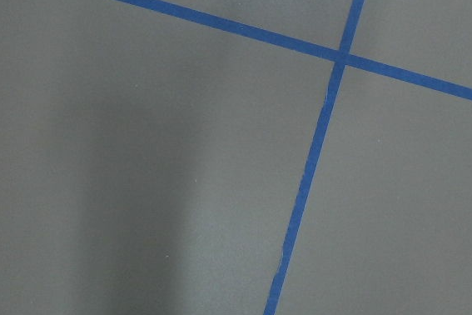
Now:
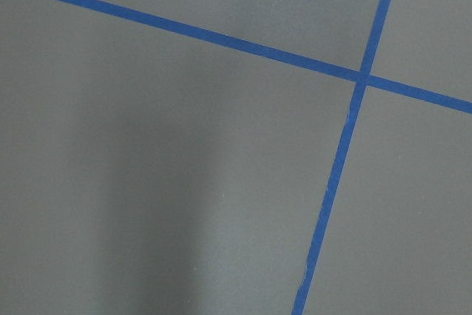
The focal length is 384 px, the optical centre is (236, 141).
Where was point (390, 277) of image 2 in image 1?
[368, 262]
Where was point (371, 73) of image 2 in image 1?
[350, 52]
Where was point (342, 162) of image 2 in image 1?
[320, 145]
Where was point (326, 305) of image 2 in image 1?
[303, 292]
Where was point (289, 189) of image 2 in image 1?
[265, 174]
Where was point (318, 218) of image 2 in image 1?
[295, 203]
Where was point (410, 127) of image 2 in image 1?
[390, 109]
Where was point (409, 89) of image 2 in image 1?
[390, 69]
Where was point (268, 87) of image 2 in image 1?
[243, 67]
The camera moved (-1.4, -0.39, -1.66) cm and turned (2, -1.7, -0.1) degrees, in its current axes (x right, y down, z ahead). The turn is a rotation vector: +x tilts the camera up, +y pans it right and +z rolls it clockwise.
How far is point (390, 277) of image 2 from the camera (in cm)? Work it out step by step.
Same point in image 1: (368, 262)
Lens distortion: small
Corrected for the turn = (368, 262) rotated by (-2, 1.7, 0.1) degrees = (382, 279)
Parallax in x = 382 - 390 = -8 px, too small to triangulate
Depth by eye ≈ 37.6 cm
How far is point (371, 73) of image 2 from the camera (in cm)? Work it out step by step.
Same point in image 1: (350, 52)
Lens distortion: small
Corrected for the turn = (350, 52) rotated by (-2, 1.7, 0.1) degrees = (362, 65)
Parallax in x = 362 - 371 = -9 px, too small to triangulate
Depth by eye ≈ 36.7 cm
